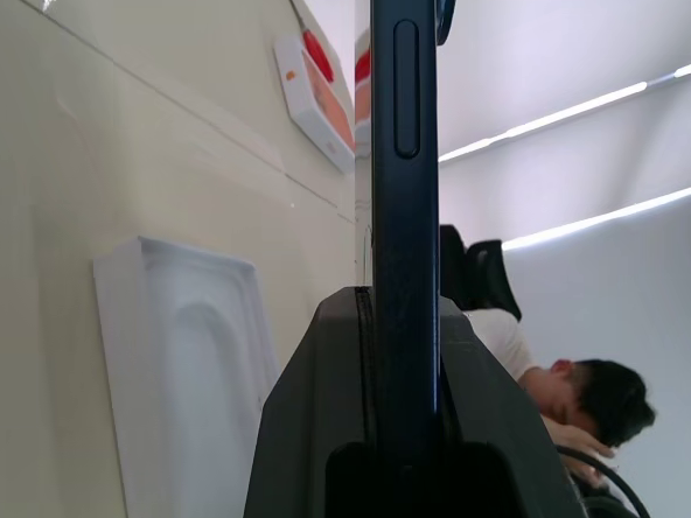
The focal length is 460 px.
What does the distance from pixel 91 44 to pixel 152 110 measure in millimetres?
43

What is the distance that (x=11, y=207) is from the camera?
16.5cm

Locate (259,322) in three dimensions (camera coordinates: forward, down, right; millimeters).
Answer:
(269, 37, -50)

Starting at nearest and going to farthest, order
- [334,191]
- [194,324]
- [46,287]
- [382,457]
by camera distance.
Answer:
1. [382,457]
2. [46,287]
3. [194,324]
4. [334,191]

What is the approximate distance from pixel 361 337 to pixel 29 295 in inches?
5.69

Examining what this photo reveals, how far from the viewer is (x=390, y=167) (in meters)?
0.064

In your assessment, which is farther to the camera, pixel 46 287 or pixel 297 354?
pixel 46 287

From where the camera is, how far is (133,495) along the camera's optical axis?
0.558ft

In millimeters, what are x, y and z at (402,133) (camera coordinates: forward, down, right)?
(65, -18, 8)

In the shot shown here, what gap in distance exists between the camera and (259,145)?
39.6cm

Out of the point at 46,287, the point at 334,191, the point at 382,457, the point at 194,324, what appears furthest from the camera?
the point at 334,191

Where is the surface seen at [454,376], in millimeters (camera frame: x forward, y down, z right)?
(67, 17, 16)

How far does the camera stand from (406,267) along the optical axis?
6.2 centimetres

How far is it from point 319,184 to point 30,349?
0.395 metres

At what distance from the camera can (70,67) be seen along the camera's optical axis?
213 millimetres

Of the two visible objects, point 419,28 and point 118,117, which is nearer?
point 419,28

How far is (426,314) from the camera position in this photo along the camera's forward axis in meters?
0.062

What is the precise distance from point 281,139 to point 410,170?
1.349 ft

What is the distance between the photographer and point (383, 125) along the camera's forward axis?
6.5 centimetres

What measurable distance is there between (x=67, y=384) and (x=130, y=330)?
0.028m

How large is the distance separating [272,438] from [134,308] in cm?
13.9

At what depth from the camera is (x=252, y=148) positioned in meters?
0.378

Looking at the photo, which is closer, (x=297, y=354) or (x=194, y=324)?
(x=297, y=354)
